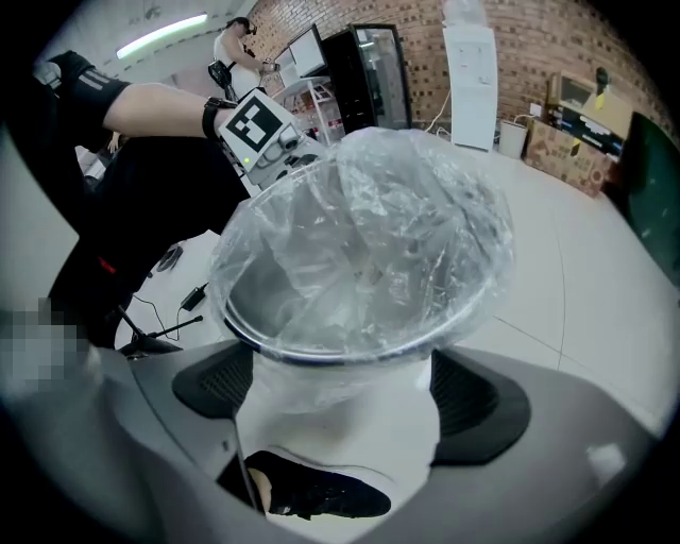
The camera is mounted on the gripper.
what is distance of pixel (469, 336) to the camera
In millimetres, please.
It's 261 millimetres away.
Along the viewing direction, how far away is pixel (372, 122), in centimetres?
Looks like 114.8 centimetres.
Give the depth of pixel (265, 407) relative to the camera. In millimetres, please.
I'd estimate 277 millimetres.
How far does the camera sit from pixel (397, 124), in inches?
That's 45.7 inches.
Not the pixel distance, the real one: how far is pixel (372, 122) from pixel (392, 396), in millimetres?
Roughly 1804 millimetres in a straight line.
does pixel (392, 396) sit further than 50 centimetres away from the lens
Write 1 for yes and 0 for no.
0
